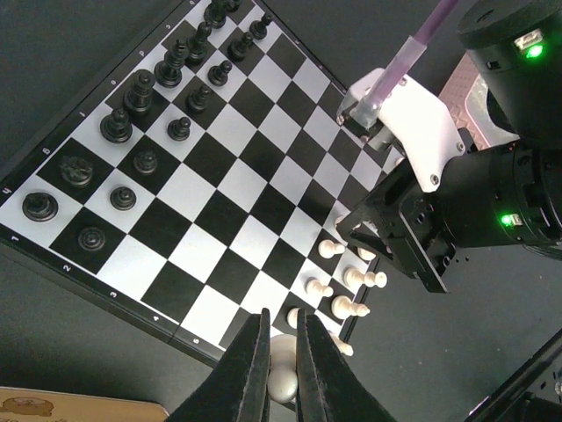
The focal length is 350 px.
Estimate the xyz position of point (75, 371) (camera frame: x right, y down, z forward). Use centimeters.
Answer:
(-13.1, 10.0, 21.6)

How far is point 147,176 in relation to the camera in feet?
0.777

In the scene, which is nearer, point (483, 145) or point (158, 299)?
point (158, 299)

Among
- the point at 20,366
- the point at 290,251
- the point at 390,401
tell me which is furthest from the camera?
the point at 390,401

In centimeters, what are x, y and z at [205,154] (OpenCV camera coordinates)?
(-5.8, -4.4, 26.0)

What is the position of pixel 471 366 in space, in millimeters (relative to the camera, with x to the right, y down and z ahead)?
(232, 187, 418)

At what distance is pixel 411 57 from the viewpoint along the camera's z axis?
167 mm

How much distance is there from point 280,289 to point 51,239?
0.163m

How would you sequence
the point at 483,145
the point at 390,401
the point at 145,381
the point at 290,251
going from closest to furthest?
the point at 145,381, the point at 290,251, the point at 390,401, the point at 483,145

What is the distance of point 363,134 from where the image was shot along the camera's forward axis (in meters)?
0.199

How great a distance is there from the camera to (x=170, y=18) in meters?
0.259

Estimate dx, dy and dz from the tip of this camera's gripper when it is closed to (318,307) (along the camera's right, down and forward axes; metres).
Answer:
(0.030, 0.047, 0.199)

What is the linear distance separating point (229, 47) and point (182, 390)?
0.265 metres

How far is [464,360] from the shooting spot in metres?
0.412

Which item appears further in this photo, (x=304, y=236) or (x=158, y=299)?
(x=304, y=236)

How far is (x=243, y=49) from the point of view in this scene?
0.918 ft

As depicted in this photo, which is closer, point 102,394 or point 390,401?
point 102,394

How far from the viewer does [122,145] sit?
231 mm

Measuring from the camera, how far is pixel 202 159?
0.258 metres

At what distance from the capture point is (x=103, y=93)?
22.9 centimetres

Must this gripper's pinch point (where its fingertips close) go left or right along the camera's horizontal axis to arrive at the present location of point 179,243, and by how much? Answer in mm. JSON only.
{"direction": "left", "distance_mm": 73}

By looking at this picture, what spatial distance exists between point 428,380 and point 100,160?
1.271ft

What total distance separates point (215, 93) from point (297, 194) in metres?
0.105

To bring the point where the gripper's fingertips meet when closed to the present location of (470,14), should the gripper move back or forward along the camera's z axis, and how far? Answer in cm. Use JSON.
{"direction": "forward", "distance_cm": 4.5}

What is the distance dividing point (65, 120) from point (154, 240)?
3.69 inches

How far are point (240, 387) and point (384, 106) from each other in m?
0.177

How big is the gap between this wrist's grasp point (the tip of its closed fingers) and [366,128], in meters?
0.137
